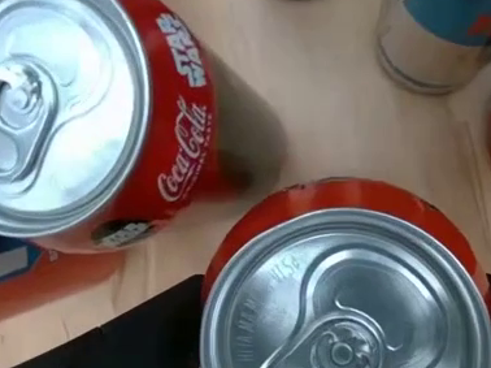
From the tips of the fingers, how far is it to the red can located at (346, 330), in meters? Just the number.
0.030
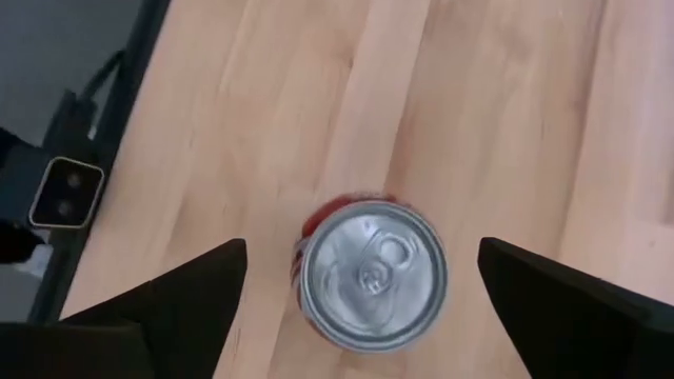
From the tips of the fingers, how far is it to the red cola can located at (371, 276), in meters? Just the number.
0.018
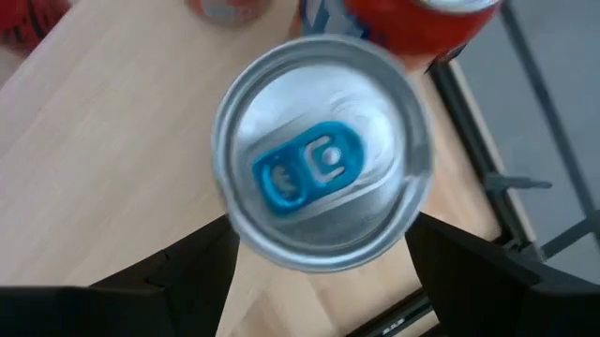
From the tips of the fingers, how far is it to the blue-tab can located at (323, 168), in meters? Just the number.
0.038
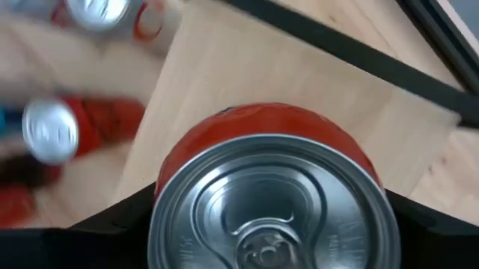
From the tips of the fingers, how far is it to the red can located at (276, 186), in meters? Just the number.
0.044
